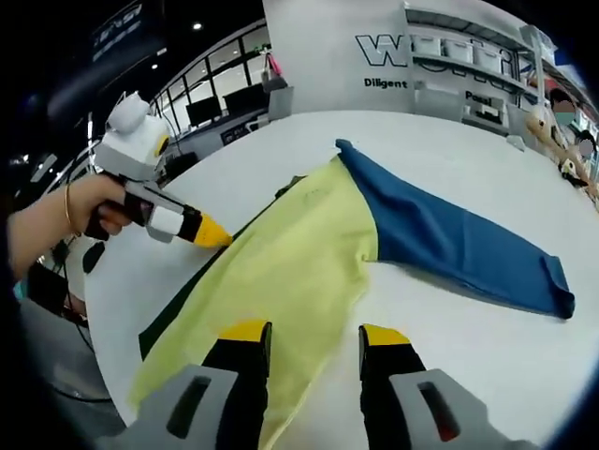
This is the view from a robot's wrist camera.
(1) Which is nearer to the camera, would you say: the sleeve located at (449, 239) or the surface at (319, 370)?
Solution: The surface at (319, 370) is closer to the camera.
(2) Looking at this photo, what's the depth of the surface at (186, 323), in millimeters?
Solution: Roughly 130 millimeters.
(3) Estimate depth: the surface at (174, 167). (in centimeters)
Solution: It's 200.1 centimeters away.
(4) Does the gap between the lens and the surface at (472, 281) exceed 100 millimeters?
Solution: yes
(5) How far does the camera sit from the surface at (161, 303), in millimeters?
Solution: Close to 162 millimeters.
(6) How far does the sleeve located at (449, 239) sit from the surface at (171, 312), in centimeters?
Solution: Around 28.9 centimeters.
